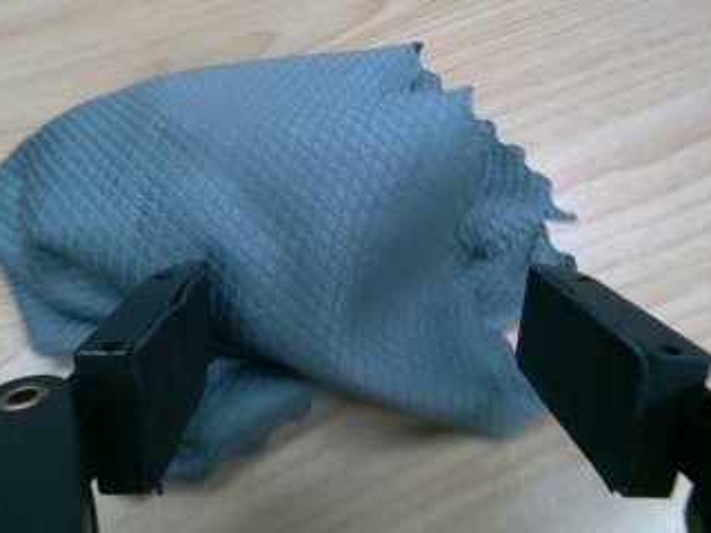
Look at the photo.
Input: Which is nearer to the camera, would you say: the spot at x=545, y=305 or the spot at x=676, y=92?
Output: the spot at x=545, y=305
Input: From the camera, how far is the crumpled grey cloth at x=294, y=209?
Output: 9.7 centimeters
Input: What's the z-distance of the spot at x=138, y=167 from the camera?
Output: 10.4 centimeters
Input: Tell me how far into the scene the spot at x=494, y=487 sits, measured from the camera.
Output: 11.2 centimeters
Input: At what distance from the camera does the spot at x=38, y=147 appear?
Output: 10.9 centimeters
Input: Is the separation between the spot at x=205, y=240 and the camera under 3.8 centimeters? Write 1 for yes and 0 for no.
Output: 0
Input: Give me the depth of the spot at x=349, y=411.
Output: 11.8 centimeters
